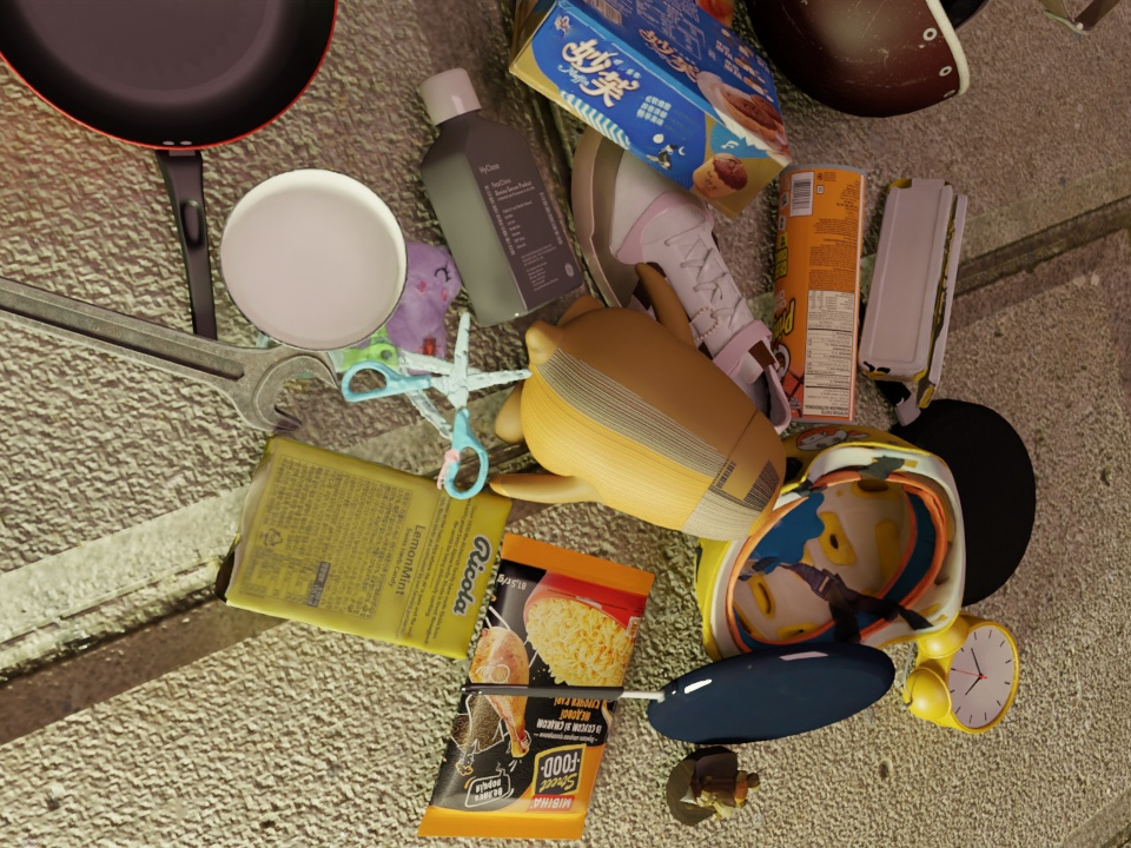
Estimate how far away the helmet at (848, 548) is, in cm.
89.6
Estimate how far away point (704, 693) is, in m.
0.81
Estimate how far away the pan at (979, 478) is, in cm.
102.2
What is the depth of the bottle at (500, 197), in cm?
77.8
